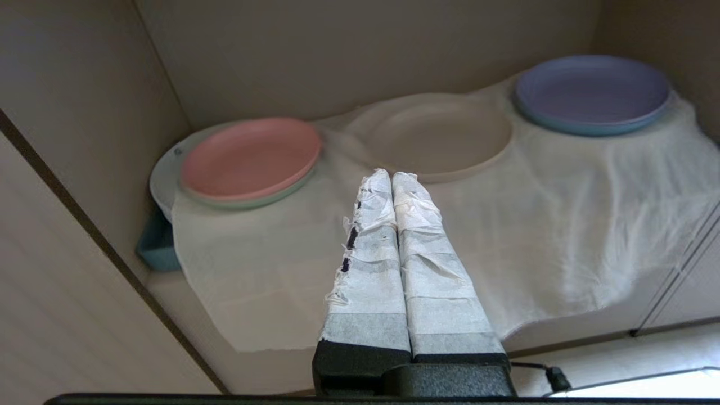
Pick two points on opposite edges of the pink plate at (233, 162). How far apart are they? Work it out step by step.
Actual size: about 19.3 cm
Endpoints: (182, 172), (320, 147)
Size in pixels = sqrt((320 - 182)^2 + (172 - 147)^2) = 140 px
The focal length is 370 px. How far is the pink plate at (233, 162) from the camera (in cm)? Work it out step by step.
Depth = focal length * actual size / size in pixels = 370 * 19.3 / 140 = 51.0 cm
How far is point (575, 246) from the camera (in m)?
0.479
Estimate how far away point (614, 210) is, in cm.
48.0
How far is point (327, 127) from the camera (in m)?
0.603
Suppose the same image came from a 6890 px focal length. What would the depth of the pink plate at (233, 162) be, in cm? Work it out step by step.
Depth = focal length * actual size / size in pixels = 6890 * 19.3 / 140 = 949.8 cm
